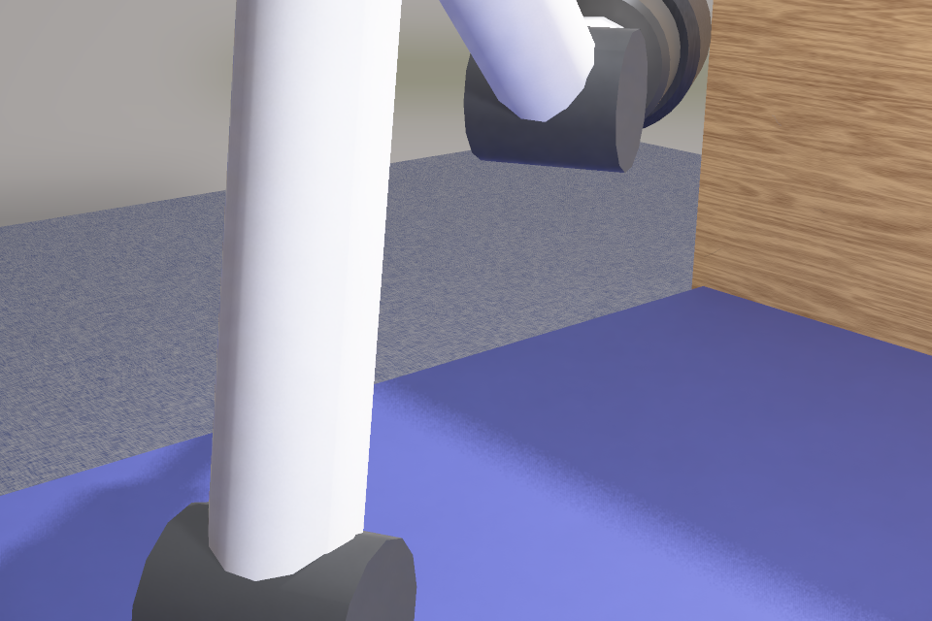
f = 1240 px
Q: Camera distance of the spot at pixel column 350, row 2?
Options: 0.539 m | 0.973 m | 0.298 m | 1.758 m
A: 0.298 m
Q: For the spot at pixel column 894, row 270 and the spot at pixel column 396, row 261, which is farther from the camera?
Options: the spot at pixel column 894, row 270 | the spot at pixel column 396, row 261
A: the spot at pixel column 396, row 261
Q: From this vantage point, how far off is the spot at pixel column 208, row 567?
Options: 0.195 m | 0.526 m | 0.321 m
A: 0.321 m
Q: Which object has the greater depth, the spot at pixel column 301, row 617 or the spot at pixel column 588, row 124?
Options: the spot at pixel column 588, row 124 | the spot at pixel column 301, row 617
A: the spot at pixel column 588, row 124
